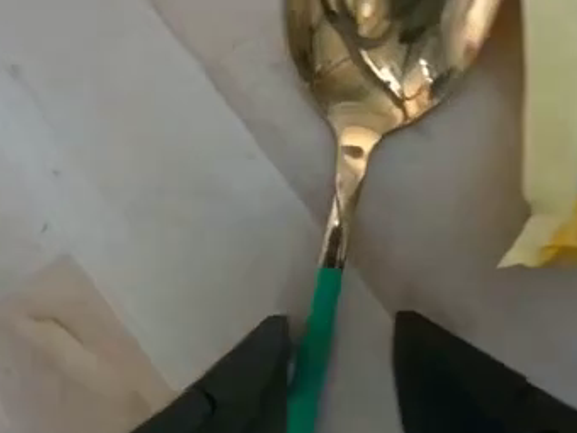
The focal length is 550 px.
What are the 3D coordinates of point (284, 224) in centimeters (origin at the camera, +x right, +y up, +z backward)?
(-0.1, -0.2, -10.8)

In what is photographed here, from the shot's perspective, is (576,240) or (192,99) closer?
(576,240)

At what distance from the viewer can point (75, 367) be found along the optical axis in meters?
0.104

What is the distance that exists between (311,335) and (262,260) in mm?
17

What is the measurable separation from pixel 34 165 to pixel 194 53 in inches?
1.51

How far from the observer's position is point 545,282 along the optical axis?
109 millimetres

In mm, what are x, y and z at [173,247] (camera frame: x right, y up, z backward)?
(-22, -6, -107)

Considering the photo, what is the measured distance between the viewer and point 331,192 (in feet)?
0.358

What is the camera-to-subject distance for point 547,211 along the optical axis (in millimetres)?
84

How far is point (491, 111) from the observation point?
112mm

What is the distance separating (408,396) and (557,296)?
4.0 centimetres

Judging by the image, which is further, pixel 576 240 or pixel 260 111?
pixel 260 111

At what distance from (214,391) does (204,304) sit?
36mm

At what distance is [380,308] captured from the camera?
10.7 centimetres

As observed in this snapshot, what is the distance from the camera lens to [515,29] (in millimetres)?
113

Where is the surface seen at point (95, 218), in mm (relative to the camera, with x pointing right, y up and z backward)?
(-38, 0, -107)

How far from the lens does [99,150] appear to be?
109 mm

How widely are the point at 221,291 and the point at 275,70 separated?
0.045 m

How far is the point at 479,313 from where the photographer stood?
108 millimetres

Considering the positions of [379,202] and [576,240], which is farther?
[379,202]

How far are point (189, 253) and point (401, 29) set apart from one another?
0.057 meters
